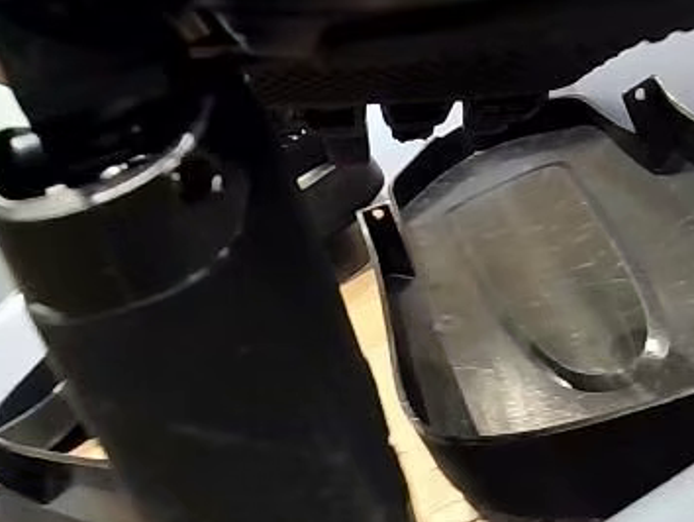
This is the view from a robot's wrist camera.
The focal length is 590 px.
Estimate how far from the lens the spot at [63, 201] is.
About 6.0 cm

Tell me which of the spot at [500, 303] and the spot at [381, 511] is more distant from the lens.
The spot at [500, 303]

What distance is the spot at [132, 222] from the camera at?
About 6.0 cm

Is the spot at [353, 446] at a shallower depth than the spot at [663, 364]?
Yes

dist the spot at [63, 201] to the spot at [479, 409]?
About 18.4 cm

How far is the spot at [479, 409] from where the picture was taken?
About 21.6 cm

